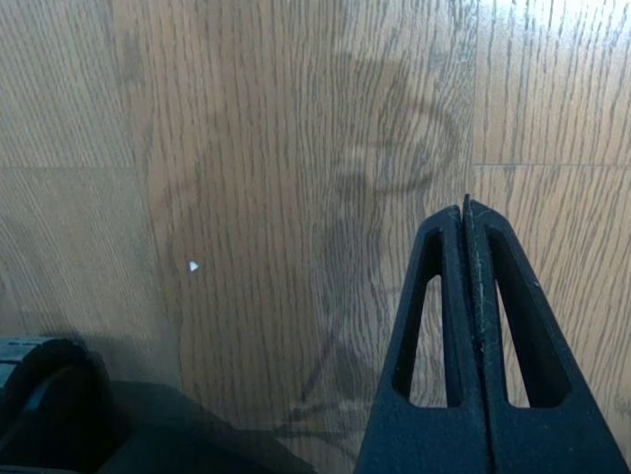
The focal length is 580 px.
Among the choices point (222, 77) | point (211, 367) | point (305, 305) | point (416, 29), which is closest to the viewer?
point (416, 29)

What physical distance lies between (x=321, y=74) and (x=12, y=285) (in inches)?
12.72

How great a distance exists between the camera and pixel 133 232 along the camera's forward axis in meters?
0.491

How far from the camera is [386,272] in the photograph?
0.464 metres

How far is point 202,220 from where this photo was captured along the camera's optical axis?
18.68 inches

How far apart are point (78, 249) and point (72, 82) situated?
0.442 feet

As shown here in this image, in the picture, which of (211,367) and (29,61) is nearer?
(29,61)

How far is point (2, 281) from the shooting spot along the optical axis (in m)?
0.532

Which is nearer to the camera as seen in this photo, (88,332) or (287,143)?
(287,143)

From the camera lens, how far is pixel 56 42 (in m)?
0.440

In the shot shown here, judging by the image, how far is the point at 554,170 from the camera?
40.8cm

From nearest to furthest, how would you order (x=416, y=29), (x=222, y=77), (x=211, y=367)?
(x=416, y=29), (x=222, y=77), (x=211, y=367)

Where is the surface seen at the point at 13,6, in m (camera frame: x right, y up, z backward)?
(-0.205, 0.158, -0.435)

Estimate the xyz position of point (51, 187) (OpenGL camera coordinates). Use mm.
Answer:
(-202, 38, -487)

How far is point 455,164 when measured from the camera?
0.420 metres

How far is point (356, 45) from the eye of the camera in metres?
0.401

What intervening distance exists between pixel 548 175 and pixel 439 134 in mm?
88

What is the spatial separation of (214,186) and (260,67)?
99mm

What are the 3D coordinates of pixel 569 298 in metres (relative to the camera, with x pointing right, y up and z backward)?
(0.206, -0.050, -0.446)

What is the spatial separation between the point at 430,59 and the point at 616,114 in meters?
0.139

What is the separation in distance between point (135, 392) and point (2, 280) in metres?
0.146

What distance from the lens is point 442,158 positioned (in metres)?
0.420

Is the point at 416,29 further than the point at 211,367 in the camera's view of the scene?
No
